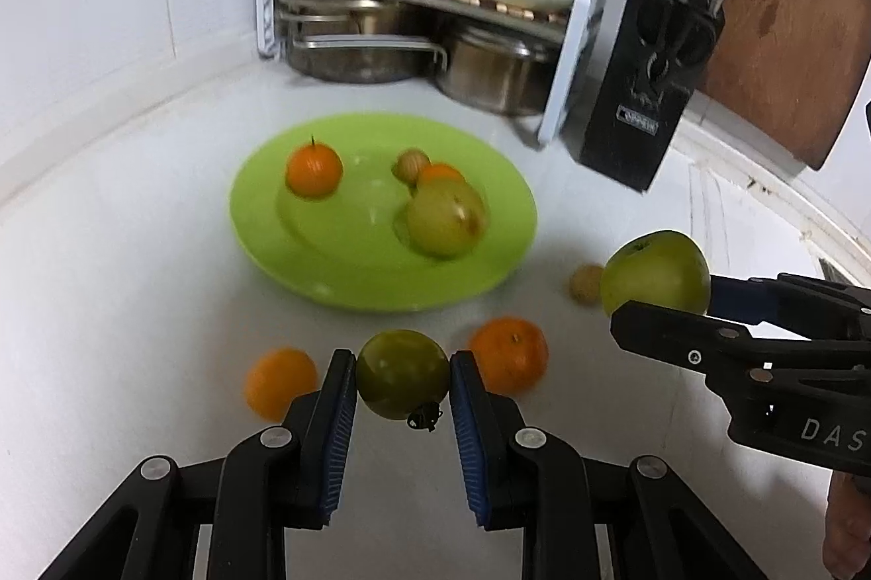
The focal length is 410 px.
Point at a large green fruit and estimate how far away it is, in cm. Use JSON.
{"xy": [662, 267], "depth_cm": 12.9}
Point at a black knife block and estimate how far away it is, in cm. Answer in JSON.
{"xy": [651, 79], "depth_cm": 29.3}
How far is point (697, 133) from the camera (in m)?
0.425
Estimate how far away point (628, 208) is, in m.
0.339
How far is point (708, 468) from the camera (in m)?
0.171
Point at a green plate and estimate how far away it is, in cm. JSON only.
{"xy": [339, 249], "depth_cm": 26.1}
